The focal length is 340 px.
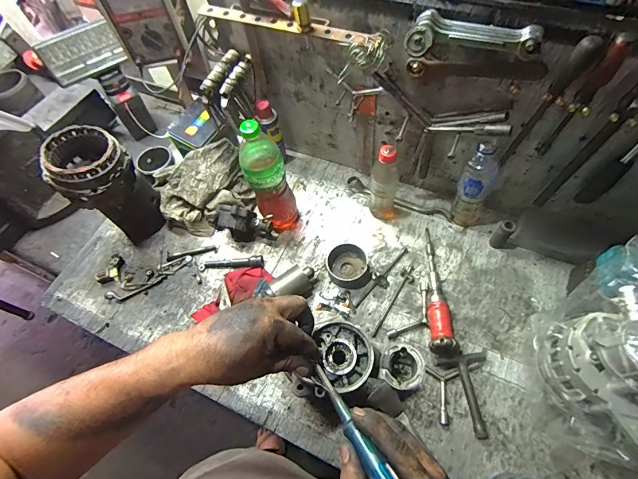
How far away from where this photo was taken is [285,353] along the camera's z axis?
14.84 inches

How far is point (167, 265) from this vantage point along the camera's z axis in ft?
2.488

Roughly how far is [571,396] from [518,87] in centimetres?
44.6

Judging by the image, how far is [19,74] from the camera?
3.466 feet

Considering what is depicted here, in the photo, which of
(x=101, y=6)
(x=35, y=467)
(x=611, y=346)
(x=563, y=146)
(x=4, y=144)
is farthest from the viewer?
(x=4, y=144)

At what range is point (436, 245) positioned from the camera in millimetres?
736

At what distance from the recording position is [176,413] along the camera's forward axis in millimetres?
1368

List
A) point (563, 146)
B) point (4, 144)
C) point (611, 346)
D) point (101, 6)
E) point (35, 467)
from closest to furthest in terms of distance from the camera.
point (35, 467) → point (611, 346) → point (563, 146) → point (101, 6) → point (4, 144)

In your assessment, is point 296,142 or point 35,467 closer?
point 35,467

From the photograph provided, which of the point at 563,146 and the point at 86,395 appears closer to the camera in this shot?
the point at 86,395

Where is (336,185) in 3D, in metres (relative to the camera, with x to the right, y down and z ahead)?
(0.043, -0.131, 0.837)

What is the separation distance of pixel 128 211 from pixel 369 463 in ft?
2.208

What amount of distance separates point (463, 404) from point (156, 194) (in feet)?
2.502

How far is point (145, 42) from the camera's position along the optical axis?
0.710m

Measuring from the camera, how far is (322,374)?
38.7 cm

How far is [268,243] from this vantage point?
2.528 ft

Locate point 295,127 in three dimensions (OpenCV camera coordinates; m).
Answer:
(-0.058, -0.275, 0.841)

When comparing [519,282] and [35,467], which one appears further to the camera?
[519,282]

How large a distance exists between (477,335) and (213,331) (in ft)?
1.641

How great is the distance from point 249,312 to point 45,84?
1.378 meters

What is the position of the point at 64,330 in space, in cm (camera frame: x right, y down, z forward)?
(-124.7, 44.6, 168.0)

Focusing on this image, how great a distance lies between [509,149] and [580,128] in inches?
3.98

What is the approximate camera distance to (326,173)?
0.859 metres
